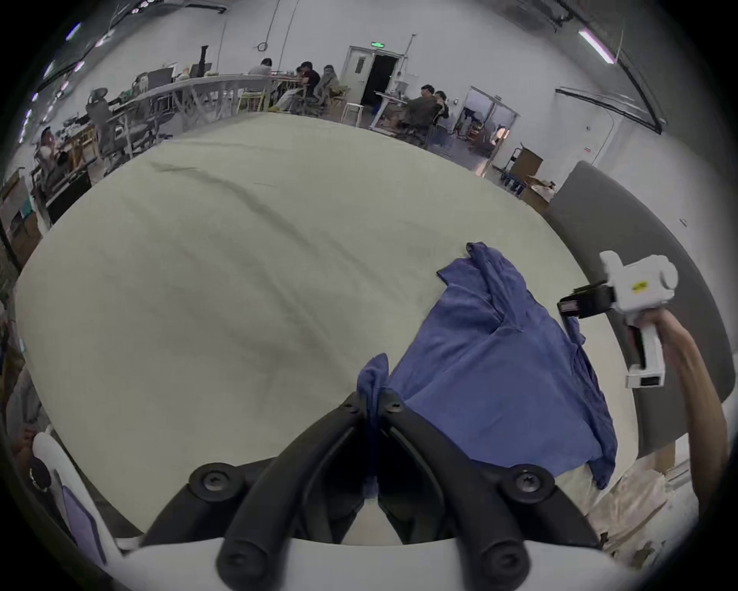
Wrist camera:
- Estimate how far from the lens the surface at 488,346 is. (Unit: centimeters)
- About 22.3cm
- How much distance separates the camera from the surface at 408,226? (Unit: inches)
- About 15.7in
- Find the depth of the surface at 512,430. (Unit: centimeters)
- About 15.8cm
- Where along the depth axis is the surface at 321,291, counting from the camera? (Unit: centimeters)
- About 25.0cm
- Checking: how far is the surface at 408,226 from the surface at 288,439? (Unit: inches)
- About 15.1in
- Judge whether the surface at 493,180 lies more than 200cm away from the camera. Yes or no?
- Yes
